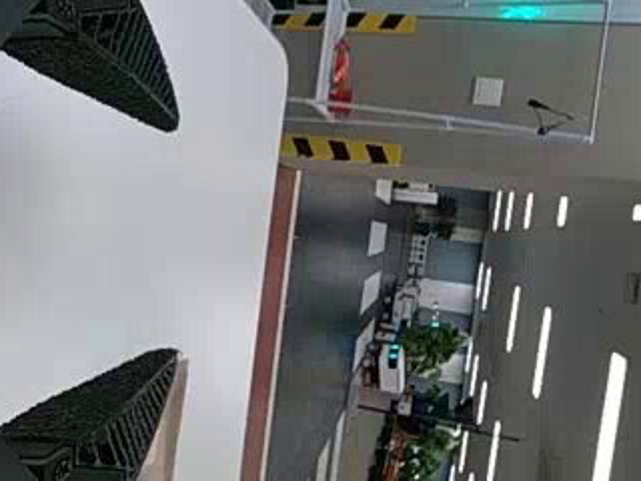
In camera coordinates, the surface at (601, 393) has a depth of 384 cm.
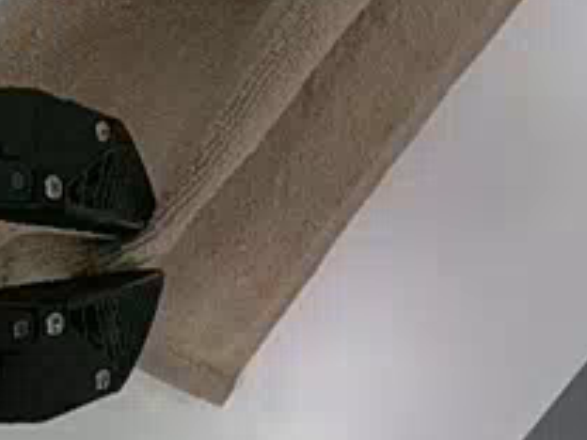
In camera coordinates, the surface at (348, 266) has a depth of 31 cm.
